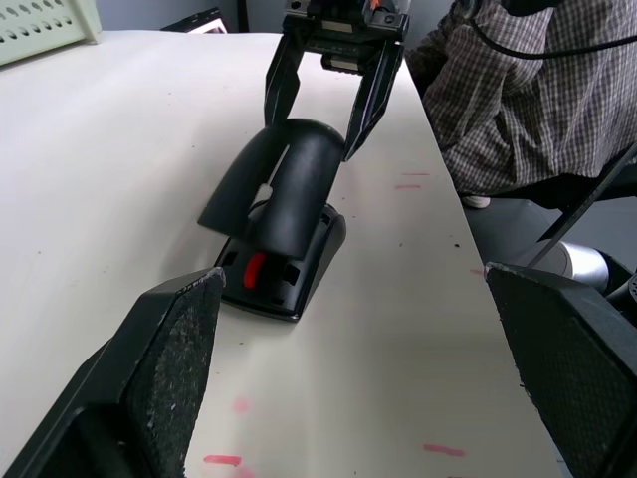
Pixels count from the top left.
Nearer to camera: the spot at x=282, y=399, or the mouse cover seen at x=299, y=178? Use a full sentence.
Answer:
Of the spot at x=282, y=399 and the mouse cover seen at x=299, y=178, the one in front from the camera's view is the spot at x=282, y=399.
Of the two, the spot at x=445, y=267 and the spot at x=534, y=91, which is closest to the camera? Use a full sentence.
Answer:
The nearer to the camera, of the spot at x=445, y=267 and the spot at x=534, y=91, is the spot at x=445, y=267.
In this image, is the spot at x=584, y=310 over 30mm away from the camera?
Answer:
yes
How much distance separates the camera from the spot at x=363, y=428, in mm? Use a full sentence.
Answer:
The camera is separated from the spot at x=363, y=428 by 161mm.
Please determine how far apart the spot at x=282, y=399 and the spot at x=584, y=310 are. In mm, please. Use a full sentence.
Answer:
Taking depth into account, the spot at x=282, y=399 and the spot at x=584, y=310 are 133mm apart.
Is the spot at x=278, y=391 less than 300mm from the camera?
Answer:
yes
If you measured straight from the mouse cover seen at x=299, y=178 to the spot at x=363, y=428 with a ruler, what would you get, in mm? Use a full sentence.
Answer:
The direct distance between the mouse cover seen at x=299, y=178 and the spot at x=363, y=428 works out to 122mm.
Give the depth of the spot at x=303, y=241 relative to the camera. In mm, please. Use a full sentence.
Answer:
From the lens, the spot at x=303, y=241 is about 199mm away.
